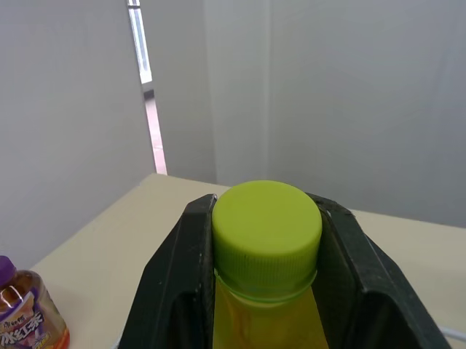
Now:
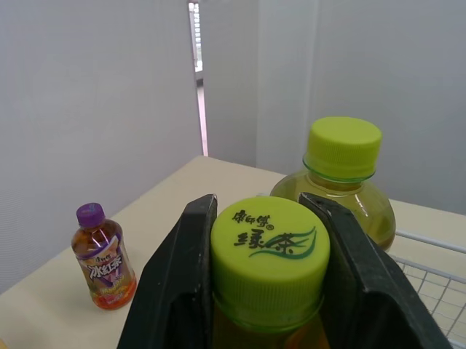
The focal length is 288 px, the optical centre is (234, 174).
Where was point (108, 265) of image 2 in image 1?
[23, 328]
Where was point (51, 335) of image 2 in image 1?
out of view
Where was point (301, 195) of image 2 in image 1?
on the gripper
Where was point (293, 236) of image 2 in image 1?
moved
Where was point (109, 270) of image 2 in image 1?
[25, 334]
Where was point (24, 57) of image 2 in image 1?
out of view
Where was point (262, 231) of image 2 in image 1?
moved
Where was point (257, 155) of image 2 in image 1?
[216, 169]
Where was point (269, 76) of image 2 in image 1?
[221, 88]
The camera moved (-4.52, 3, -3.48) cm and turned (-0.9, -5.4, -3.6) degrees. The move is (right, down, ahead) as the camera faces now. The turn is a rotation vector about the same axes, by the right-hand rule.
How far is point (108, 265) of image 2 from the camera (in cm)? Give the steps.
In image 1: (23, 328)
Lens distortion: small
Corrected for the turn = (23, 328) rotated by (0.9, 5.4, 3.6) degrees = (55, 301)
Parallax in x = 55 - 108 = -53 px
Pixels from centre = 55 - 234 = -179 px
Depth = (focal length * move right - pixels from centre * move ahead) / parallax = (288 * (-4.52) - (-179) * (-3.48)) / (-53) = (-1301.76 - 622.92) / (-53) = -1924.68 / (-53) = 36.3 cm
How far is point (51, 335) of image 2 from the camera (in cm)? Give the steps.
In image 1: out of view, so can't triangulate
Depth by eye ~ 36.1 cm
